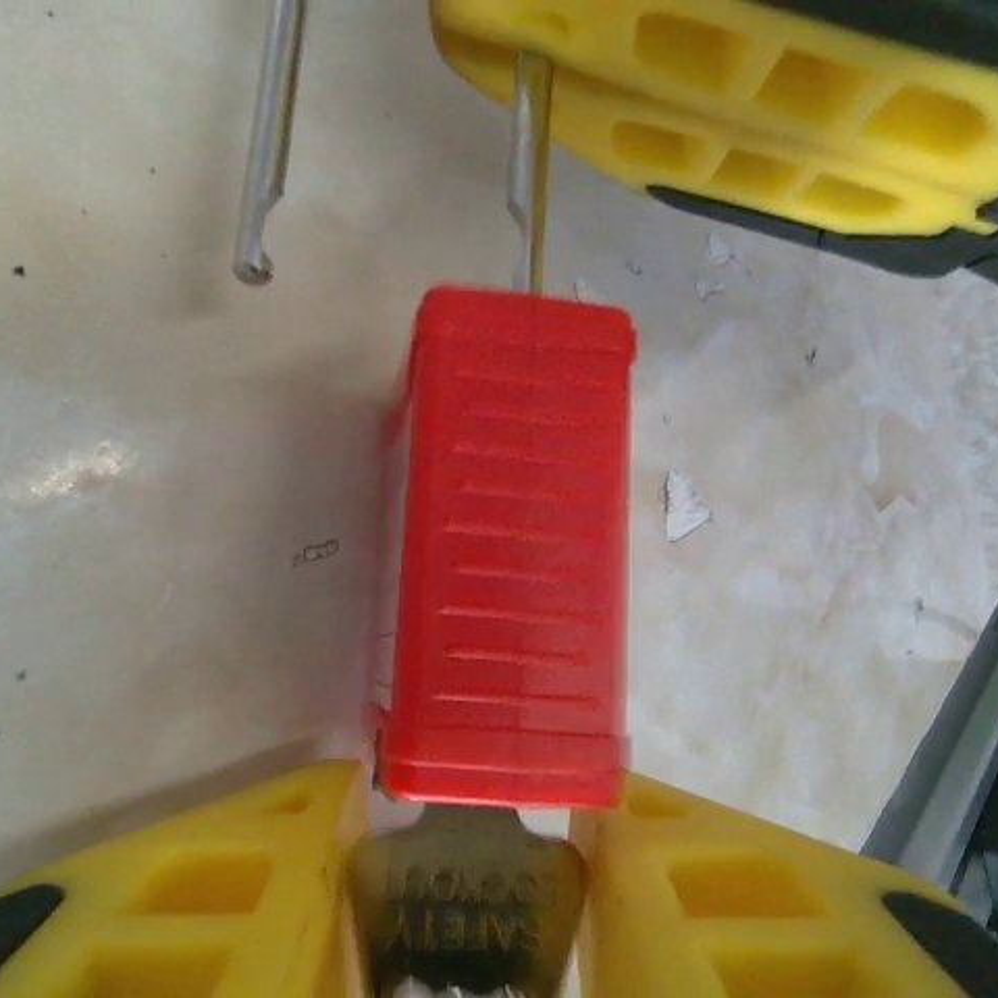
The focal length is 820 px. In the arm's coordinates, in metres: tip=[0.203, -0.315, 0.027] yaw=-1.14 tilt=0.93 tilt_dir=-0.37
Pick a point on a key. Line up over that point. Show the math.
Key: pixel (466, 915)
Spot straight below the gripper: (408, 790)
Error right in the image ≈ -0.012 m, after correcting for the viewing angle (in raw pixels, the point is right of the landing spot)
Error up in the image ≈ -0.007 m
Image right, in the arm's axes = (cos(yaw), sin(yaw)) = (cos(-1.14), sin(-1.14)) = (0.418, -0.909)
Image up, in the arm's axes = (-sin(yaw), cos(yaw)) = (0.909, 0.418)
Move = error right × image right + error up × image up = -0.012 × (0.418, -0.909) + (-0.007) × (0.909, 0.418) = (-0.011, 0.008) m
Goal = tip + move = (0.203, -0.315) + (-0.011, 0.008) = (0.192, -0.307) m
Distance to move = √((-0.011)² + 0.008²) = 0.014 m
Lined up before moving (within 0.02 m)? 0.014 < 0.02, so yes
